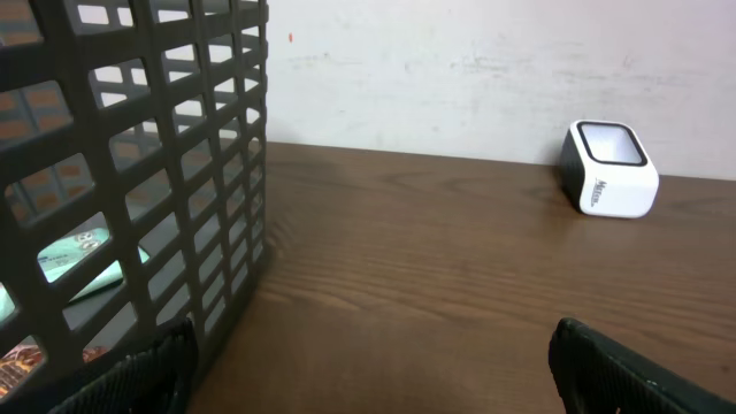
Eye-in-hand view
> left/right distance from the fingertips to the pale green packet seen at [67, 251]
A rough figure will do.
Left: 25 centimeters
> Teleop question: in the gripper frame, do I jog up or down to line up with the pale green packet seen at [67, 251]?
Down
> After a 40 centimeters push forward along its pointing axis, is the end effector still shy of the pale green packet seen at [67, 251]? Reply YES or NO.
NO
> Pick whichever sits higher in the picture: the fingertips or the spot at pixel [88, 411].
The fingertips
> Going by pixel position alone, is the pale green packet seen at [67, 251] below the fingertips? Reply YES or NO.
NO
